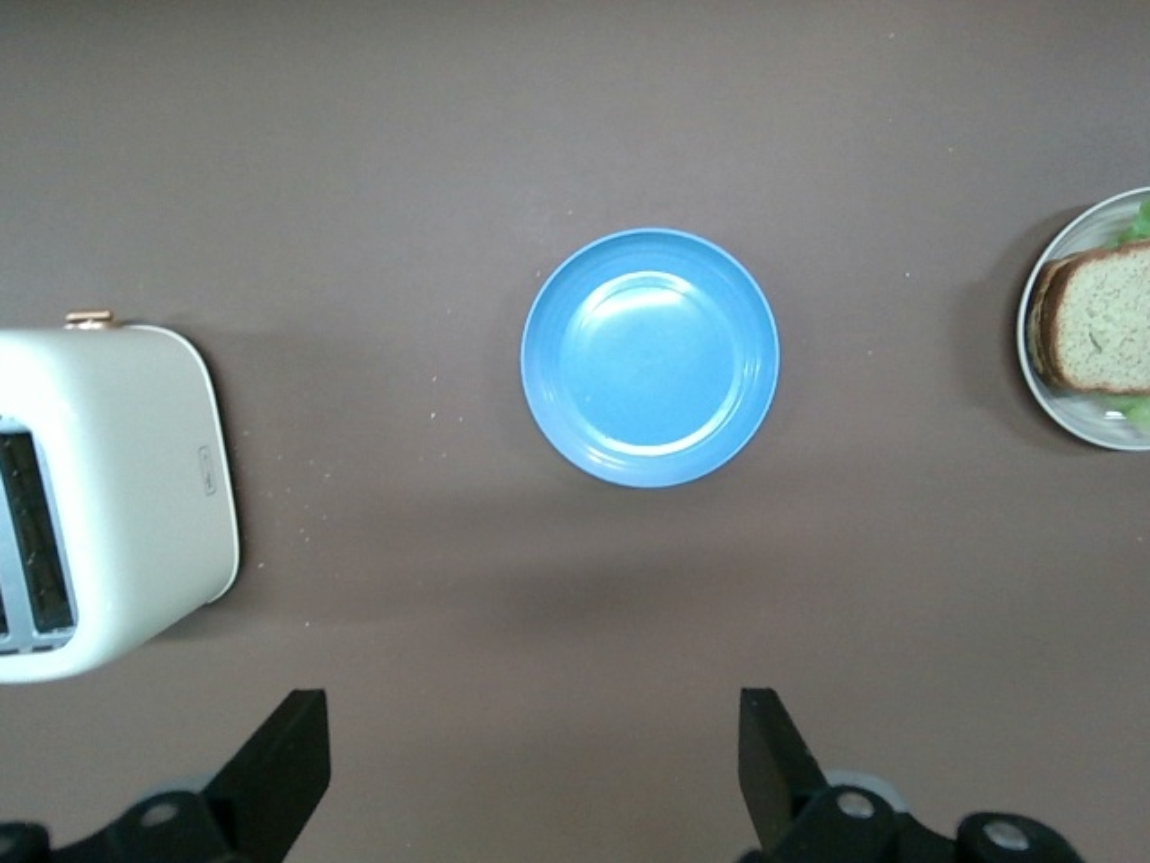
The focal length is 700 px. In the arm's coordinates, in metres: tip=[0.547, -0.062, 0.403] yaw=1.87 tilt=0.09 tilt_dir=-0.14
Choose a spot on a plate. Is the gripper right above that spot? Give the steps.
Plate: pixel (649, 360)
Spot straight below the gripper: (587, 430)
Offset right in the image ≈ 0.050 m
Offset up in the image ≈ 0.055 m
Image right, in the arm's axes = (cos(yaw), sin(yaw)) = (cos(1.87), sin(1.87)) = (-0.295, 0.956)
Image up, in the arm's axes = (-sin(yaw), cos(yaw)) = (-0.956, -0.295)
Move = offset right × image right + offset up × image up = 0.050 × (-0.295, 0.956) + 0.055 × (-0.956, -0.295) = (-0.067, 0.032) m
Target = tip + move = (0.547, -0.062) + (-0.067, 0.032) = (0.480, -0.030) m
Distance to move = √((-0.067)² + 0.032²) = 0.074 m
Lined up (within 0.02 m)? 0.074 ≥ 0.02, so no
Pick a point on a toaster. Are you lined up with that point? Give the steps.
Toaster: pixel (117, 525)
Spot straight below the gripper: (587, 430)
Offset right in the image ≈ -0.296 m
Offset up in the image ≈ -0.034 m
Image right, in the arm's axes = (cos(yaw), sin(yaw)) = (cos(1.87), sin(1.87)) = (-0.295, 0.956)
Image up, in the arm's axes = (-sin(yaw), cos(yaw)) = (-0.956, -0.295)
Move = offset right × image right + offset up × image up = -0.296 × (-0.295, 0.956) + (-0.034) × (-0.956, -0.295) = (0.120, -0.273) m
Target = tip + move = (0.547, -0.062) + (0.120, -0.273) = (0.667, -0.335) m
Distance to move = √(0.120² + (-0.273)²) = 0.298 m
Lined up (within 0.02 m)? 0.298 ≥ 0.02, so no
